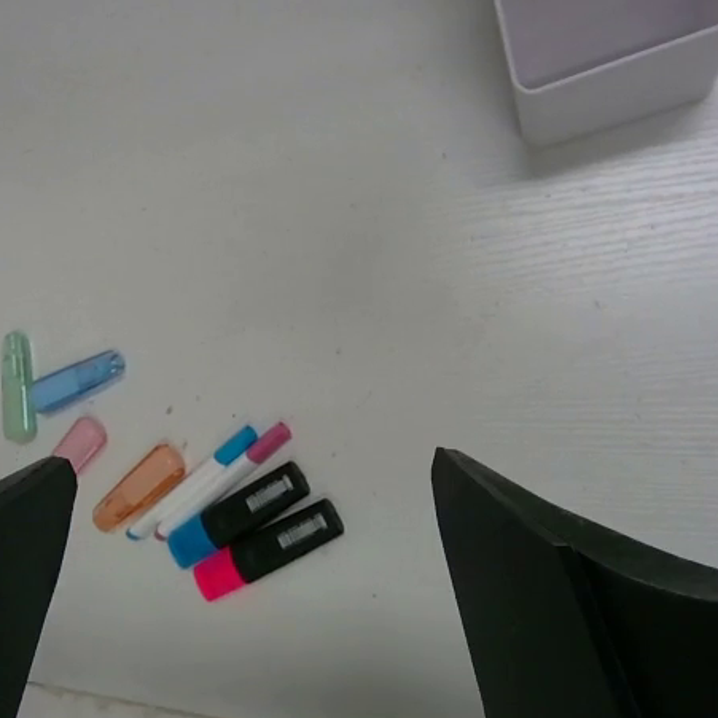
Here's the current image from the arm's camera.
[request] How big is the sideways gap from the hand to the markers located at [277, 545], and which way (cm)? Digits only. Count right as positive.
[reply] +0.8
[request] Left of the end effector or right of it, where's the container located at [621, 72]?
[reply] right
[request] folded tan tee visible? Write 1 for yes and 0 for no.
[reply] 0
